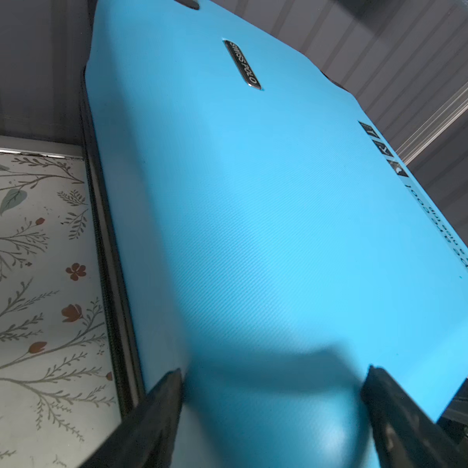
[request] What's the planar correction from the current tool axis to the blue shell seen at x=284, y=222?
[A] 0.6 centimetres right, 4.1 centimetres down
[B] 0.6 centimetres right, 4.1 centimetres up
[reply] [B]
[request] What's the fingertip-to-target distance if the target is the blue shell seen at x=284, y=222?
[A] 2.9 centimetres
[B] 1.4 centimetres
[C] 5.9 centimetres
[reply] [C]
